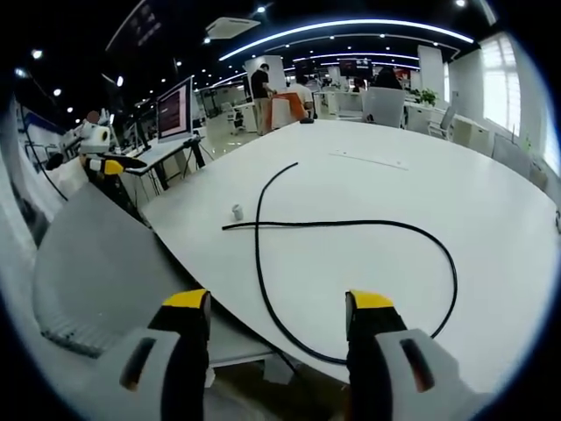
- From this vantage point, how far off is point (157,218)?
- The camera is separated from point (157,218) by 18.3 inches.
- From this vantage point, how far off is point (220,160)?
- The camera is separated from point (220,160) by 29.3 inches.
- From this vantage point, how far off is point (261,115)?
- The camera is separated from point (261,115) by 133.0 inches.
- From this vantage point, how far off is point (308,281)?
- The camera is separated from point (308,281) by 10.1 inches.
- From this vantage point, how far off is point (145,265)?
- The camera is separated from point (145,265) by 10.5 inches.
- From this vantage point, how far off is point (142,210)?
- The camera is separated from point (142,210) by 20.8 inches.
